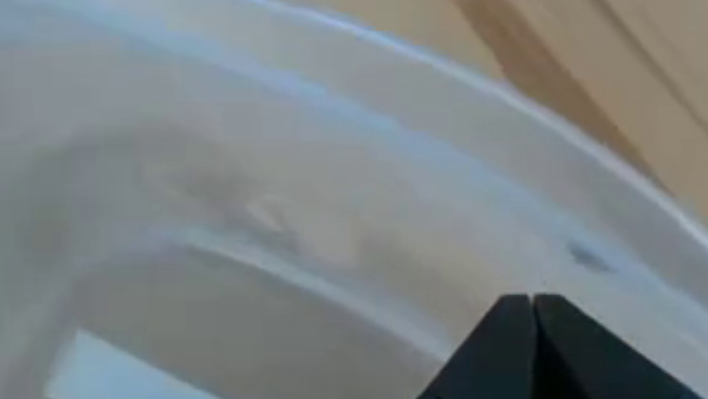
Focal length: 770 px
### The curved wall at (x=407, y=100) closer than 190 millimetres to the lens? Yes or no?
yes

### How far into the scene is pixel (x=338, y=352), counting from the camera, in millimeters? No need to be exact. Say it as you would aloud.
one hundred eighteen millimetres

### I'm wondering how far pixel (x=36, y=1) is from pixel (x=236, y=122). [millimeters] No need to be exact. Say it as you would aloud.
thirty-three millimetres

